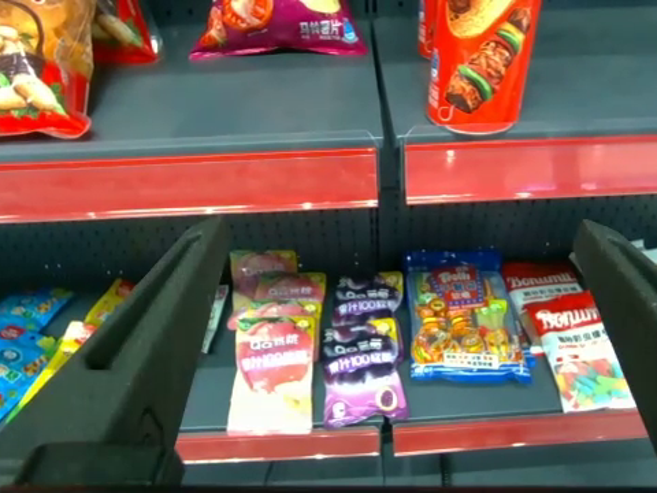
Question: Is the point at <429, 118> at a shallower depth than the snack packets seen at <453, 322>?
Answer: Yes.

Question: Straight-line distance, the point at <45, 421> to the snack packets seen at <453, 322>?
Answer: 24.0 inches.

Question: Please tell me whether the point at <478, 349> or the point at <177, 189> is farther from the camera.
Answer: The point at <478, 349>.

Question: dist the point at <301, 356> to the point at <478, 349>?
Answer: 9.7 inches.

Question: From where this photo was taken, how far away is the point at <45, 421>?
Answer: 2.8 inches.

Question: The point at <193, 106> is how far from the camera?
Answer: 14.0 inches.

